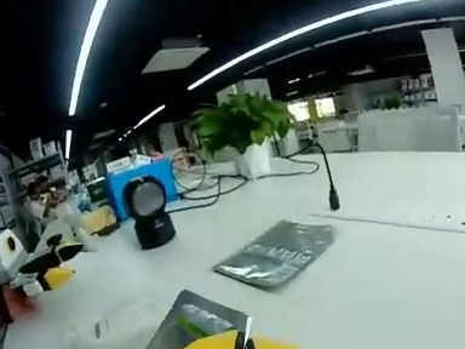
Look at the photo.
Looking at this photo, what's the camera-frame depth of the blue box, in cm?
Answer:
80.4
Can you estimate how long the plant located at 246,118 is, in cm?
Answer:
32.2
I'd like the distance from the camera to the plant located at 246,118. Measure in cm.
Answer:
82.3
